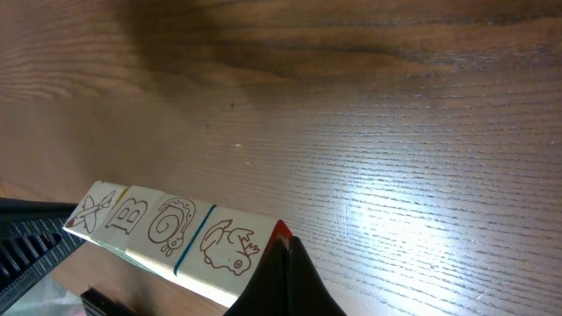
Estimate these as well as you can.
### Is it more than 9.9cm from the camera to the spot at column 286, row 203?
yes

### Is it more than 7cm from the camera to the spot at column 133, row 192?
yes

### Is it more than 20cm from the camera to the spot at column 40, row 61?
yes

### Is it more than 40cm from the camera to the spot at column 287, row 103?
no

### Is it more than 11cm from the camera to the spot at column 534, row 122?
yes

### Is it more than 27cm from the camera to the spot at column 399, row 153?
no

